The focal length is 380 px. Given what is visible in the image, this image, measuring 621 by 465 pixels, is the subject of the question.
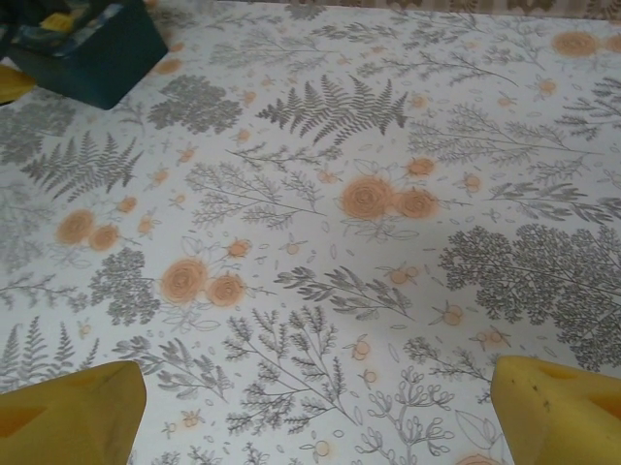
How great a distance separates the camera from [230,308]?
0.304 metres

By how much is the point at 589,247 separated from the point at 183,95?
1.423 ft

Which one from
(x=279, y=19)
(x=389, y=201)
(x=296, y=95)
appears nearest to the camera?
(x=389, y=201)

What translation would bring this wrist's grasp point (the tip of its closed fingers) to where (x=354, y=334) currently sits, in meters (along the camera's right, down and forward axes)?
(0.029, 0.039, 0.182)

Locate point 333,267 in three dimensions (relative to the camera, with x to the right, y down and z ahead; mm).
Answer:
(16, 29, 304)

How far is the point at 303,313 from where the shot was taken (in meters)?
0.290

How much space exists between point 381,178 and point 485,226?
95 millimetres

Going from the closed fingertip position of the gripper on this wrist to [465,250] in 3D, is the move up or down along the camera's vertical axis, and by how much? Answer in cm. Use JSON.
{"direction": "up", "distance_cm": 2.2}

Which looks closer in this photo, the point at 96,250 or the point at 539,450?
the point at 539,450

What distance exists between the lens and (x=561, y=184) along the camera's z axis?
0.301 meters

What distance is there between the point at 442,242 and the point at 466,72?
0.197 meters

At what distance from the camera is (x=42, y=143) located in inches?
18.02

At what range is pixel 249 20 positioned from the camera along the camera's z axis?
1.644 ft

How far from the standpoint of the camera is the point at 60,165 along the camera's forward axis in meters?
0.430

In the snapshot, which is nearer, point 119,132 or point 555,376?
point 555,376

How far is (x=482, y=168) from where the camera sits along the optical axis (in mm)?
323

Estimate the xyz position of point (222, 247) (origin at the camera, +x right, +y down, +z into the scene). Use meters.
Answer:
(-0.080, 0.013, 0.333)

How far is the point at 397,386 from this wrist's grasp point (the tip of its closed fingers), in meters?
0.182

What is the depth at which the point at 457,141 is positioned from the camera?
341mm

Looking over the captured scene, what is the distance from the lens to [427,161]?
13.25 inches

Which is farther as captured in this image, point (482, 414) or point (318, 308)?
point (318, 308)

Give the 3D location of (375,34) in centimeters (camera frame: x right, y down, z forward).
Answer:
(7.2, -23.0, 43.7)

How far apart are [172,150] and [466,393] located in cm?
35.6

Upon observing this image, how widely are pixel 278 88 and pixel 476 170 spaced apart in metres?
0.231

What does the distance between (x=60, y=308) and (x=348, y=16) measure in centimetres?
44.8

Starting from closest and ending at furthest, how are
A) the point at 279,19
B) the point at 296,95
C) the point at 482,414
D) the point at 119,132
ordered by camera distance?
the point at 482,414
the point at 296,95
the point at 119,132
the point at 279,19

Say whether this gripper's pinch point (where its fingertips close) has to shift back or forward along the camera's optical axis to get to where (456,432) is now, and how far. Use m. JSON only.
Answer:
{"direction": "forward", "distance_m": 0.140}
